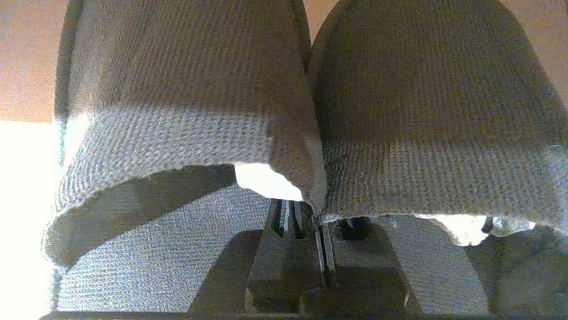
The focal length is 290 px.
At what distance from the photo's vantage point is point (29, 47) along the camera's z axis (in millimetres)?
236

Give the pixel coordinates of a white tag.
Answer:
(266, 182)

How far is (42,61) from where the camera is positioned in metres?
0.236

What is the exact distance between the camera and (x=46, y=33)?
0.236m

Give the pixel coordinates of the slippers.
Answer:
(311, 134)

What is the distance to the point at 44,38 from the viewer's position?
0.236m

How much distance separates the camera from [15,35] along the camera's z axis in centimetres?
23.7
